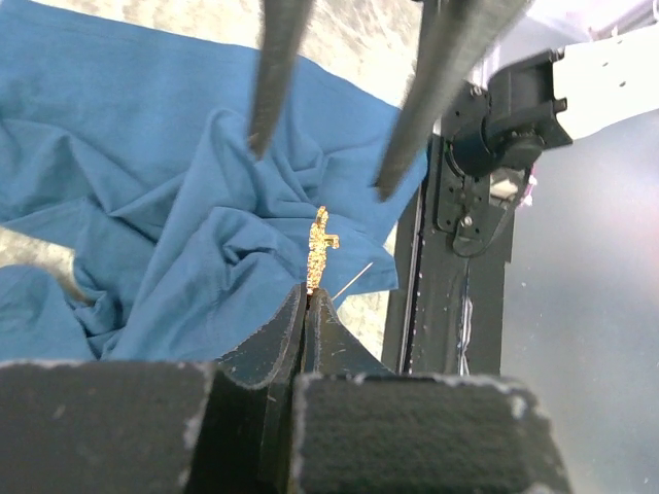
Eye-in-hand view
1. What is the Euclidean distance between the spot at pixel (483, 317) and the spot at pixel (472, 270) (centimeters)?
6 cm.
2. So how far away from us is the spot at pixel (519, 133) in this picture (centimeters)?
37 cm.
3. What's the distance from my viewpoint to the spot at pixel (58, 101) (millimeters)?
347 mm.
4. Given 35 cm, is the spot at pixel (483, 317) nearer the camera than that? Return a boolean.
False
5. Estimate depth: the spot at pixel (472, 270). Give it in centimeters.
47 cm.
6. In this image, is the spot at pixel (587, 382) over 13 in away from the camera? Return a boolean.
True
